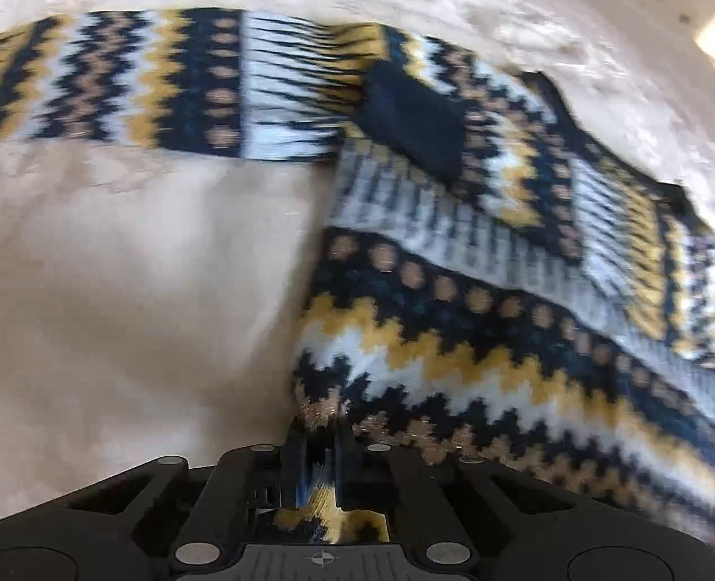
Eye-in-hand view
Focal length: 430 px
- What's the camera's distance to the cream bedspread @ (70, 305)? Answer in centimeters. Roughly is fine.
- approx. 14 cm
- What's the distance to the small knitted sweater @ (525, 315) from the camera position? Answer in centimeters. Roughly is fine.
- approx. 19 cm
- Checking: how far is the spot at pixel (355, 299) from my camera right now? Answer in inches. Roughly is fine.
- approx. 7 in
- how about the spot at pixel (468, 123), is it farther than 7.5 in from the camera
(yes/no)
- yes
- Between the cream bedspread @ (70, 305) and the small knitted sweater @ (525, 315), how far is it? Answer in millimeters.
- approx. 195 mm
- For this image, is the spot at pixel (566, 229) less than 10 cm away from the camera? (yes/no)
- no
